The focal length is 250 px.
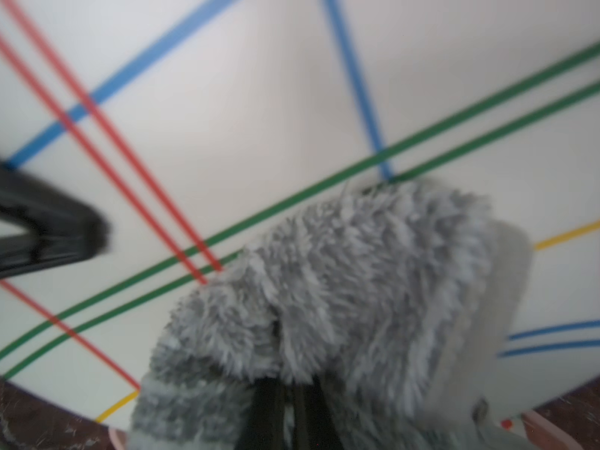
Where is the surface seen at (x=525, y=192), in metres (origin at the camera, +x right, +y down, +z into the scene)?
(0.070, -0.010, 0.083)

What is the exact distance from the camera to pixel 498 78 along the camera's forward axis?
64 millimetres

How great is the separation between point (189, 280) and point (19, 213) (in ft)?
0.172

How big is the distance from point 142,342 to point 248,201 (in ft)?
0.285

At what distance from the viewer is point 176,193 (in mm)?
79

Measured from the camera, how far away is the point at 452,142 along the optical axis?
7.6 centimetres

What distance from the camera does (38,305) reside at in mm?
96

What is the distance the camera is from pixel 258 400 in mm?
71

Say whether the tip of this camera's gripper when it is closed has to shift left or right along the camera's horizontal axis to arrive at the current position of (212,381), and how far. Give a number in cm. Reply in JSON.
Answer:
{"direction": "left", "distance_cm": 2.4}

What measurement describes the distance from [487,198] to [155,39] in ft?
0.336

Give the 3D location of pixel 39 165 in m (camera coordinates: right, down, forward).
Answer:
(-0.071, -0.015, 0.065)

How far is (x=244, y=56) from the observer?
0.201 ft

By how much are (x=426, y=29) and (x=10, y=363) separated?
8.07 inches

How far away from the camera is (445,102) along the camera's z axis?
7.1cm

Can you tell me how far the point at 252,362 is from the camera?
8.3cm

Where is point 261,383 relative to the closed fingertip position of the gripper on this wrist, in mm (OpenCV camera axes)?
(-8, -3, -17)

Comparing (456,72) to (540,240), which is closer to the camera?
(456,72)

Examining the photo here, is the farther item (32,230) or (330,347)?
(330,347)

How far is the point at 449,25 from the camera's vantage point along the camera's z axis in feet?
0.205

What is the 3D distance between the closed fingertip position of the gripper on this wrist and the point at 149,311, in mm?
62

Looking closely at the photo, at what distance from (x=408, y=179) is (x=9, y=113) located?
0.109 metres

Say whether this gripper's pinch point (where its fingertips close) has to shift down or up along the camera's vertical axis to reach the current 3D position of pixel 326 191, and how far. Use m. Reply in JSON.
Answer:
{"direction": "up", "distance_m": 0.060}

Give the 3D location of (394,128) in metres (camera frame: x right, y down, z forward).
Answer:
(0.027, -0.026, 0.073)

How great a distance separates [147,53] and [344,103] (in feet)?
0.168
